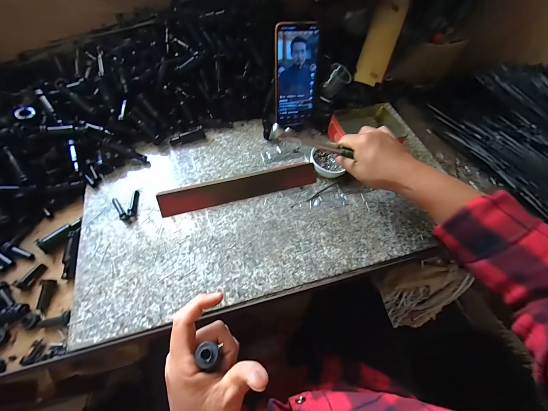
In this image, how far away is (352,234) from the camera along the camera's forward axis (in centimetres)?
39.6

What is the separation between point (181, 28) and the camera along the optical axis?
1.593 ft

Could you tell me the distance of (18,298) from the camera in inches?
12.98

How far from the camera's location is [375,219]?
0.416 metres

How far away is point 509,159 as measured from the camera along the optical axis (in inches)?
19.68

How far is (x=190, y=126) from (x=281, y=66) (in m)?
0.206

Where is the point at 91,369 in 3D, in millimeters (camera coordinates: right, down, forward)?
(-446, 401, 604)

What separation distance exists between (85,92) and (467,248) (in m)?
0.630

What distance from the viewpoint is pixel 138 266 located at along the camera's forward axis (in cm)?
34.1

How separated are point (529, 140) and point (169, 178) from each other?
28.21 inches

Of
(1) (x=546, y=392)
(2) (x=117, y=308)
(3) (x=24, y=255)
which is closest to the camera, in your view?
(1) (x=546, y=392)

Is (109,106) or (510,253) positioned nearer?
(510,253)

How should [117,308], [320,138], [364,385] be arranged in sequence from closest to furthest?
[117,308]
[364,385]
[320,138]

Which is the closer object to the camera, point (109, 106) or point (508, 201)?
point (508, 201)

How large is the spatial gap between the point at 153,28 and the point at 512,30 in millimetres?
834

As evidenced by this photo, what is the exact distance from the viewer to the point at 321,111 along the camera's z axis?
504mm

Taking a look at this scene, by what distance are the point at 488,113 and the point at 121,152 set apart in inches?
30.10

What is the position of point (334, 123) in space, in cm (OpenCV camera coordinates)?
(11.8, -16.0, 48.3)

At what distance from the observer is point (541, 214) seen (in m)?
0.439

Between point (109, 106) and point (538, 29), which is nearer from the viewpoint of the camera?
point (109, 106)

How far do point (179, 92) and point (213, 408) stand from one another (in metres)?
0.488

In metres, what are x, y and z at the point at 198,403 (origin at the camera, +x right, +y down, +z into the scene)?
(-0.059, 0.154, 0.191)

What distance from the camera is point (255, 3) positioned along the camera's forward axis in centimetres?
50.2
